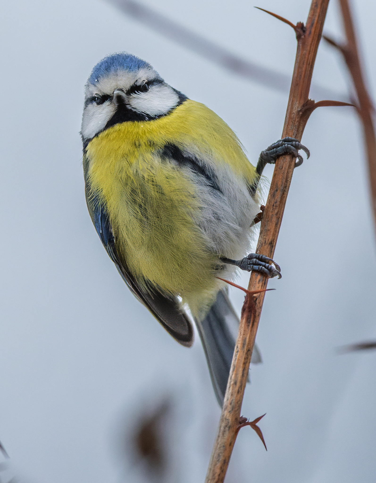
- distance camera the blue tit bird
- 17.4 centimeters.
